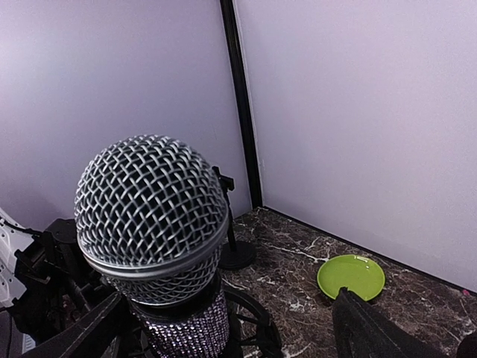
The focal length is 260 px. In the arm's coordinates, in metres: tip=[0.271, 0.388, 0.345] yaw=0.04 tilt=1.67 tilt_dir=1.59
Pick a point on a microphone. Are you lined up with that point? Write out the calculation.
Microphone: pixel (151, 209)
Going straight down, the gripper lands at: (232, 309)
Gap right in the picture ≈ -0.015 m
Gap up in the picture ≈ -0.012 m (measured in the arm's xy plane; from this camera angle, the point appears above the landing spot)
Picture right, in the arm's axes = (cos(yaw), sin(yaw)) = (cos(0.04), sin(0.04)) = (0.999, 0.040)
Picture up, in the arm's axes = (-sin(yaw), cos(yaw)) = (-0.040, 0.999)
Move = gap right × picture right + gap up × picture up = -0.015 × (0.999, 0.040) + (-0.012) × (-0.040, 0.999) = (-0.015, -0.013) m
Target = tip + move = (0.271, 0.388) + (-0.015, -0.013) = (0.256, 0.375) m
Length of the move = √((-0.015)² + (-0.013)²) = 0.01985 m
Lined up (within 0.02 m)? 0.01985 < 0.02, so yes
